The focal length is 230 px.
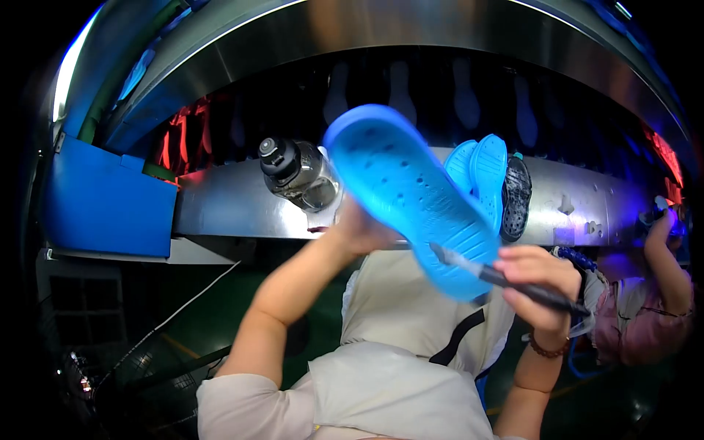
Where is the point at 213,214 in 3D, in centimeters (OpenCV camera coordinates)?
(-48.4, -5.7, 61.2)

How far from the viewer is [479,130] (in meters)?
0.57

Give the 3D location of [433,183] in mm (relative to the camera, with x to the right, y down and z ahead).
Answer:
(64, -45, 197)

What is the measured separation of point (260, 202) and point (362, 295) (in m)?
0.38

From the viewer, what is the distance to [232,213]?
1.968ft

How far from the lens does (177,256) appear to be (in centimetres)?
66.4

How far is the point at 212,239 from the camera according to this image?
0.75 metres

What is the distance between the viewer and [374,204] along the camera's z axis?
8.01 inches

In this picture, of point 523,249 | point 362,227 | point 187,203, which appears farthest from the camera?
point 187,203

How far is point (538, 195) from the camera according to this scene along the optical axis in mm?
445

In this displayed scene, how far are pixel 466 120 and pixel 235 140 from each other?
0.78 m

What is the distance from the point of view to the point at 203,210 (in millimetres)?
624

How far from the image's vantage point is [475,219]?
209 millimetres

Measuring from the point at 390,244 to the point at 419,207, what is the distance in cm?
9.6

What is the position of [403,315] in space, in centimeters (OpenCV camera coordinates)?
(7.5, 15.3, 39.4)

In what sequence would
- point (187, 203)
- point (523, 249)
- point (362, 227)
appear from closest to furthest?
point (523, 249) → point (362, 227) → point (187, 203)

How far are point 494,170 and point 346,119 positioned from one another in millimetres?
422

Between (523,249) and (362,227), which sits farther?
(362,227)

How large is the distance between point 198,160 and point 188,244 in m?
0.36

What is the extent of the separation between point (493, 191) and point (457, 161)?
0.360 ft

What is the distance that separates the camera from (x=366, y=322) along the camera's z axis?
1.363 feet
